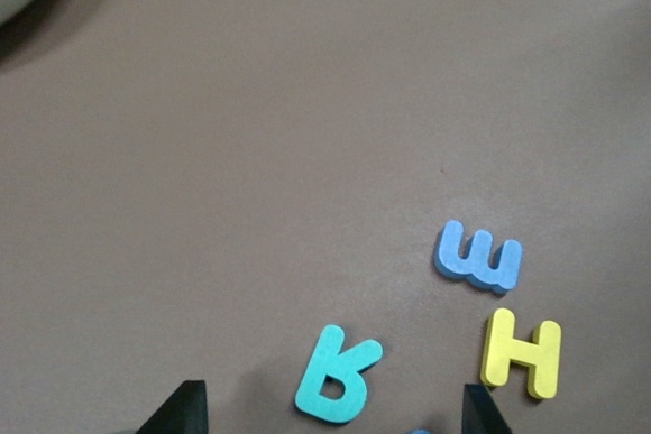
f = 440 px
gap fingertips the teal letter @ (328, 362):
16 millimeters
